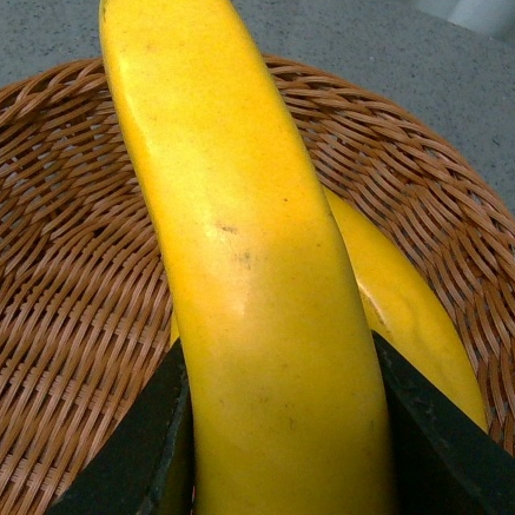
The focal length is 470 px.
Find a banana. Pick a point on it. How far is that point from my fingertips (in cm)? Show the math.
Where the fingertips would meet: at (259, 343), depth ≈ 10.0 cm
Banana: at (233, 245), depth ≈ 7.6 cm
Ahead = object depth - fingertip depth = 7.6 - 10.0 = -2.4 cm
Right of the fingertips ≈ -0.6 cm
Down from the fingertips ≈ -2.1 cm
Distance = √(ahead² + right² + down²) = √((-2.4)² + (-0.6)² + (-2.1)²) = 3.2 cm
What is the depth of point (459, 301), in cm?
19.3
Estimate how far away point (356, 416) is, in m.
0.074
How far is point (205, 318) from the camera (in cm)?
7.6
